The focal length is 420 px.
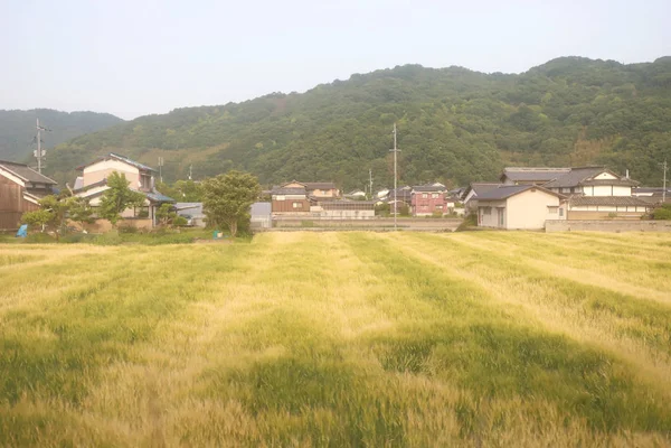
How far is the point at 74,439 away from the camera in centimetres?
295

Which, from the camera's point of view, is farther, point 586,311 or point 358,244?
point 358,244

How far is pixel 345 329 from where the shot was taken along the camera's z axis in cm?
595

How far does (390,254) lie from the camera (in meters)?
15.9

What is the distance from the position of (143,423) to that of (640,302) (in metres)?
8.18

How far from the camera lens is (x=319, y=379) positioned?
161 inches

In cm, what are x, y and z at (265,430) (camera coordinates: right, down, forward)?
(-52, 154, 311)

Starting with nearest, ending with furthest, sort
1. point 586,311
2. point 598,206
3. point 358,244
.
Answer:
point 586,311 → point 358,244 → point 598,206

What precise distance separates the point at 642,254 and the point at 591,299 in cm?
1028

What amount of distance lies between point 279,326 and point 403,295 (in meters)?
3.23

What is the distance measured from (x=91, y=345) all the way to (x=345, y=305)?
13.4ft

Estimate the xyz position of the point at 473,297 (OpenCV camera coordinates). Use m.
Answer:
(2.68, 1.42, 8.09)

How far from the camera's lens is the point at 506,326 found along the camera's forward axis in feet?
19.8

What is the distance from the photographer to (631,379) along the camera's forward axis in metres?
4.03

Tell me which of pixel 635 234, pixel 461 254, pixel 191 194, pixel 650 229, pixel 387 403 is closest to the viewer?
pixel 387 403

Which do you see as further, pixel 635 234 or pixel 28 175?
pixel 28 175

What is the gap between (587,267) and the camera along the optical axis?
12.7 m

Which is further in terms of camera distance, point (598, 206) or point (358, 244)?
point (598, 206)

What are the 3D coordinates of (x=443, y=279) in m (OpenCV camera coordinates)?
(2.63, 1.35, 10.16)

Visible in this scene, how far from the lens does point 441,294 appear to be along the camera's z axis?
27.6 feet

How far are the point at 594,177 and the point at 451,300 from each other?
46600mm

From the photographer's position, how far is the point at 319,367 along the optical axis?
4387 mm

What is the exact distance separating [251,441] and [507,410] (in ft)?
6.76
